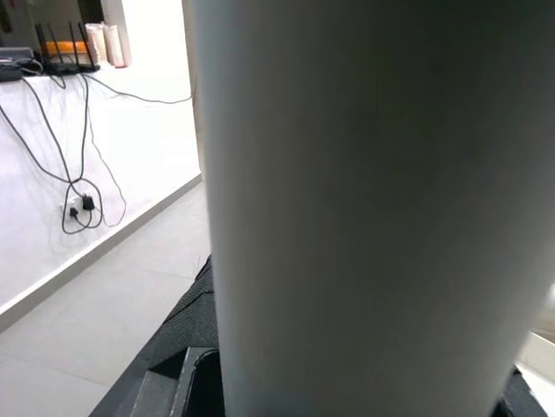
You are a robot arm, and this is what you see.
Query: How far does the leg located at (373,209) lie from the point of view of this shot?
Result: 7.3 centimetres.
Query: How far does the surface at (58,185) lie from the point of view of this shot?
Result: 145.2 centimetres.
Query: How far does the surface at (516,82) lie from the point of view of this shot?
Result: 6.4 centimetres.
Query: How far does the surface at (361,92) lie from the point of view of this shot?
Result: 6.7 centimetres.
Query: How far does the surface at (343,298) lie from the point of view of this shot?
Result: 8.1 centimetres.
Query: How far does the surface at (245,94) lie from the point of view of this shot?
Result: 7.5 centimetres.
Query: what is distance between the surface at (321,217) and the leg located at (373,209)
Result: 1.1 centimetres.
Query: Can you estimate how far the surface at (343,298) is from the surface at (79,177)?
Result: 170.5 centimetres.
